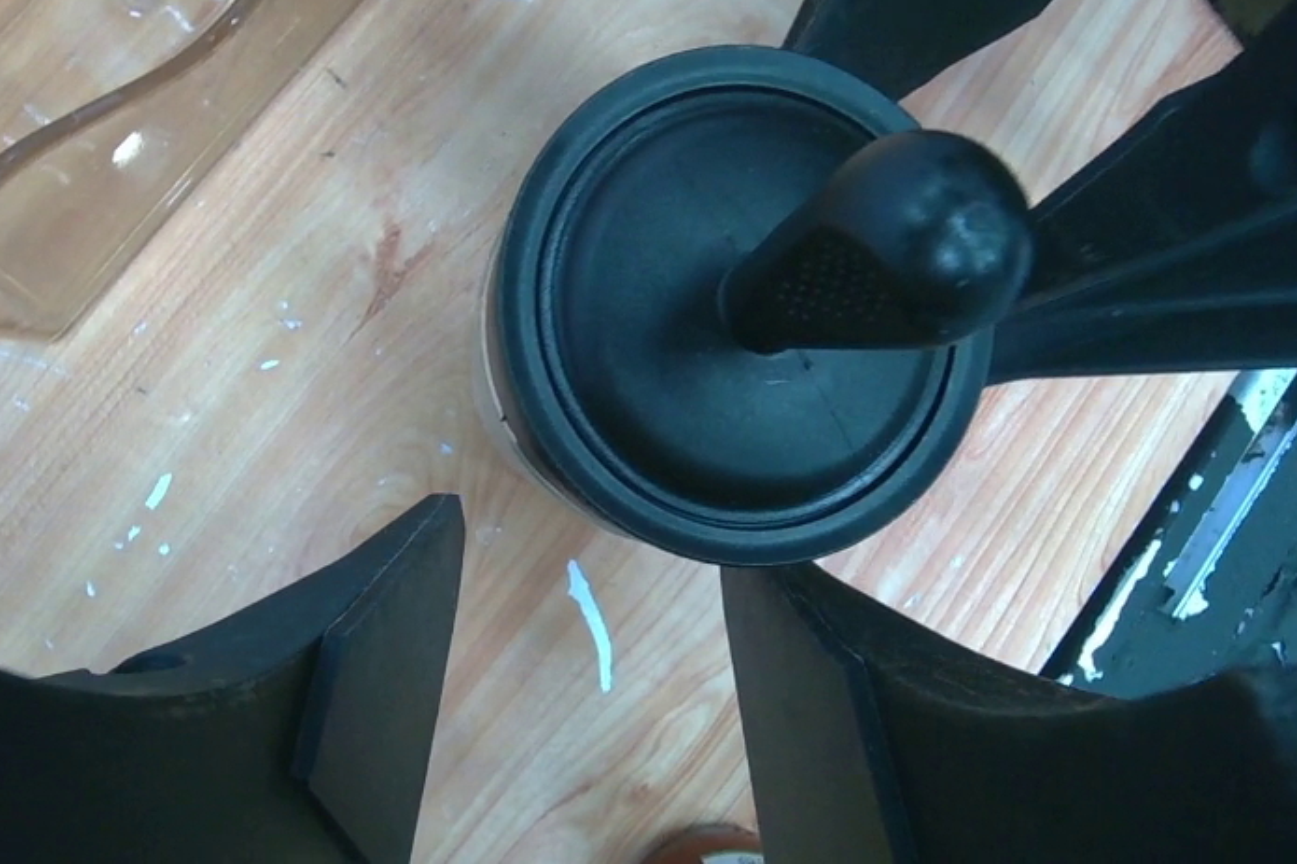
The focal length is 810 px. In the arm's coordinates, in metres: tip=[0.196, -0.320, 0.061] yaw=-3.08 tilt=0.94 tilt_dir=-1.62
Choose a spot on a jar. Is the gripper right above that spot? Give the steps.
Jar: pixel (713, 327)
Where the gripper would land: (589, 524)
Offset right in the image ≈ 0.005 m
Offset up in the image ≈ 0.027 m
Image right, in the arm's axes = (cos(yaw), sin(yaw)) = (cos(-3.08), sin(-3.08)) = (-0.998, -0.062)
Image up, in the arm's axes = (-sin(yaw), cos(yaw)) = (0.062, -0.998)
Move = offset right · image right + offset up · image up = 0.005 · (-0.998, -0.062) + 0.027 · (0.062, -0.998) = (-0.003, -0.027) m
Goal = tip + move = (0.196, -0.320) + (-0.003, -0.027) = (0.193, -0.347) m
Length of the move = √((-0.003)² + (-0.027)²) = 0.027 m
Lined up (within 0.02 m)? 0.027 ≥ 0.02, so no
